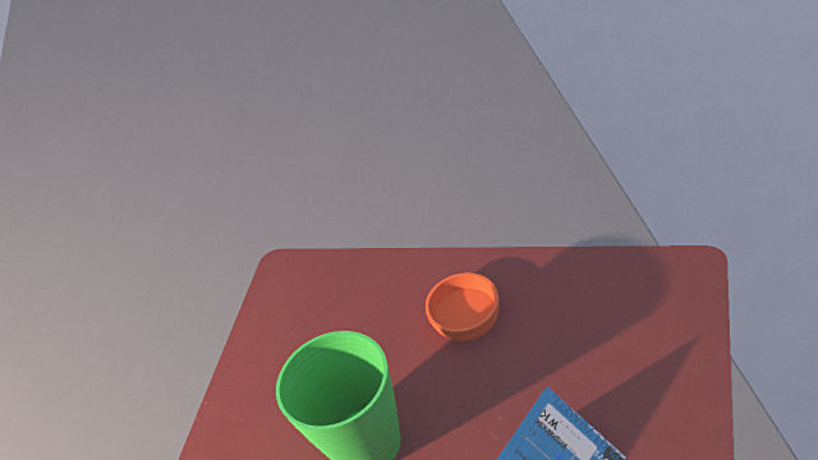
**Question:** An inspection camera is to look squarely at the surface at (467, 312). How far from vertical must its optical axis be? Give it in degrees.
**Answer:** about 0 degrees

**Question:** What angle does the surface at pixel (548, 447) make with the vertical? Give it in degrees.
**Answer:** about 48 degrees

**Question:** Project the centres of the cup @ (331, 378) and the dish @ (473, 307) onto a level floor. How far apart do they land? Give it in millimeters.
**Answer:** about 127 mm

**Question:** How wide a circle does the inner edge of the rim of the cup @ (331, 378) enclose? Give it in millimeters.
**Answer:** about 70 mm

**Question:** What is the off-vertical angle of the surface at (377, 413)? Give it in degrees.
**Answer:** about 7 degrees

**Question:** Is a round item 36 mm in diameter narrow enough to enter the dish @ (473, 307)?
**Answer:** yes

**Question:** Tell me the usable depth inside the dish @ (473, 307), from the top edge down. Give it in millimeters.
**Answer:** about 14 mm

